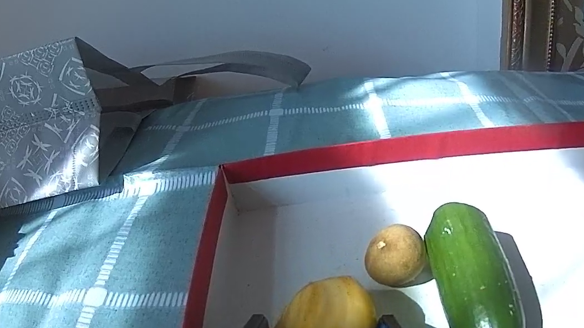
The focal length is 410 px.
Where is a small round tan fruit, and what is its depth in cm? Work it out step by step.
Position in the image: (394, 253)
Opposite edges: (363, 264), (426, 249)
Size in the image = √((426 - 363)² + (264 - 249)²) = 65 px
Real size ≈ 2.9 cm
Distance from the camera = focal length · real size / size in the image = 410 · 2.9 / 65 = 18.3 cm
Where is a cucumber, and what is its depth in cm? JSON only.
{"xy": [474, 275], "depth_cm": 15.4}
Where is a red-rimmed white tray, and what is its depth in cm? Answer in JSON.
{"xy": [426, 139], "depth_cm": 24.1}
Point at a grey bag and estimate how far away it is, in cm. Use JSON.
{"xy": [10, 131], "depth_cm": 26.6}
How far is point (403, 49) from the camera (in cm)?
53.8
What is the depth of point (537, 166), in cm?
24.3
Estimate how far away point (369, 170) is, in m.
0.245
